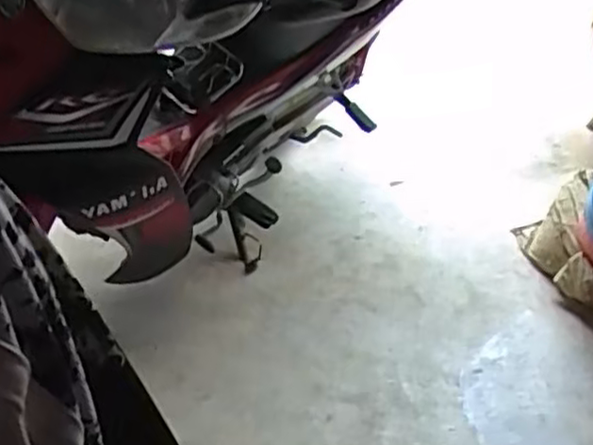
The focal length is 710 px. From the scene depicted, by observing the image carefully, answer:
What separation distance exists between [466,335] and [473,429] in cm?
27.6

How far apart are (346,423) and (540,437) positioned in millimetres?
365

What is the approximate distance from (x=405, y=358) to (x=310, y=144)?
31.08 inches

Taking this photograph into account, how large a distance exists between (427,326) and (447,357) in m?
0.10

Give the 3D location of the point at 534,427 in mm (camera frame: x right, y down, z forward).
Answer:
(452, 390, 1320)

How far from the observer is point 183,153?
147.1 cm

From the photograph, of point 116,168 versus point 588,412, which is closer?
point 116,168

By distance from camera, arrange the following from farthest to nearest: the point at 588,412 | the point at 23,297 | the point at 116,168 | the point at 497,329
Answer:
the point at 497,329, the point at 588,412, the point at 116,168, the point at 23,297

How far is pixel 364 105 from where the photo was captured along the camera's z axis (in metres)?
2.15

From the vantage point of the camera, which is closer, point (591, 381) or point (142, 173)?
point (142, 173)

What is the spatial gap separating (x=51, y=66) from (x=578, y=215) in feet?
3.97

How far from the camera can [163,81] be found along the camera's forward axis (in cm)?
133.8

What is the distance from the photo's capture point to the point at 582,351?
1437mm

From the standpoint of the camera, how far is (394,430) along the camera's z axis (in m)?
1.33

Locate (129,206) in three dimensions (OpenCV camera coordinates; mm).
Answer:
(-238, -24, 1028)

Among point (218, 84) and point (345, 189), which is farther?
point (345, 189)

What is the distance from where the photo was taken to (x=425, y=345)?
1.45 metres

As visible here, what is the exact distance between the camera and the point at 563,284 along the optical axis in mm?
1557

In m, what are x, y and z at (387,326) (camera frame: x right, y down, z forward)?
(0.198, 0.225, 1.518)

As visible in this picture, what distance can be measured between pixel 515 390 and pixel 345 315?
391mm

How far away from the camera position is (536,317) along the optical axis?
5.045 feet

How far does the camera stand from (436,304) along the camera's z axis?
5.014ft

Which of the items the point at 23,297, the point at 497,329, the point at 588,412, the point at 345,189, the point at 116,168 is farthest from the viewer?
the point at 345,189
